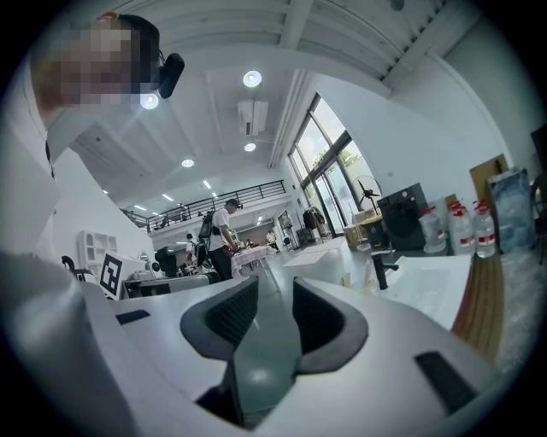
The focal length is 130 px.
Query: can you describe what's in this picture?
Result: a fisheye view past two dark gripper jaws into a bright, white workshop-like room with people, tables, tall windows and some clear bottles on the right.
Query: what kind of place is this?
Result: a big white indoor workspace with high ceilings
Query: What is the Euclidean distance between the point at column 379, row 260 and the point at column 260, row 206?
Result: ~610 centimetres
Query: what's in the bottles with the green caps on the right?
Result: the caps on those bottles are red, not green, and the bottles look clear.
